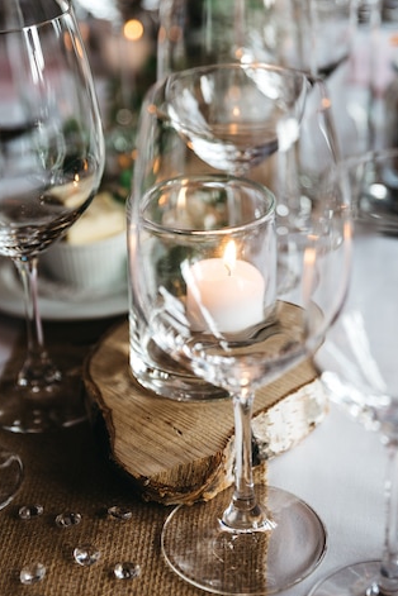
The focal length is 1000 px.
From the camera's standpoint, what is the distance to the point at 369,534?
27.1 inches

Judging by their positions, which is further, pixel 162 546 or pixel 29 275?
pixel 29 275

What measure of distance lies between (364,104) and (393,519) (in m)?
0.77

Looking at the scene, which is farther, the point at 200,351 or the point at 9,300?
the point at 9,300

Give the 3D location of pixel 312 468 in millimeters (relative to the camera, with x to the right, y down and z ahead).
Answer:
(85, 128, 754)

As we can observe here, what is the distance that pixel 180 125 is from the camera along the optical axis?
872mm

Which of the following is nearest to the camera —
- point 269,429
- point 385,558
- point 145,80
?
point 385,558

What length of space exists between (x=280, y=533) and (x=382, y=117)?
714 mm

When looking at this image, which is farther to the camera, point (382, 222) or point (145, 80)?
point (145, 80)

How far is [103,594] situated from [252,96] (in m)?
0.43

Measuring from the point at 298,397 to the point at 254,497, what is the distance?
9cm

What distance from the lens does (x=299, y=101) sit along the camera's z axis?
700mm

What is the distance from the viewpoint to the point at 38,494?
2.42 ft

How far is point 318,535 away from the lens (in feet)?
2.27

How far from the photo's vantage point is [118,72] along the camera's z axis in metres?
1.42

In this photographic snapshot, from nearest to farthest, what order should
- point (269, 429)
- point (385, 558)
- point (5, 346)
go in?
point (385, 558) → point (269, 429) → point (5, 346)

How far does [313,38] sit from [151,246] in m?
0.45

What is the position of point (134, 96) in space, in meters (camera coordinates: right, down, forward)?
(-0.09, -0.28, 1.37)

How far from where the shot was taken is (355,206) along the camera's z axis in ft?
3.29

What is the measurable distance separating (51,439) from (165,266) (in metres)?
0.21

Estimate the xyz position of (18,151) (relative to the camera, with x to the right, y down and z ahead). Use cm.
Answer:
(-14, -11, 77)

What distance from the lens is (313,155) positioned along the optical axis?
0.67 meters

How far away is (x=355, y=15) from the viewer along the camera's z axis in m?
1.13
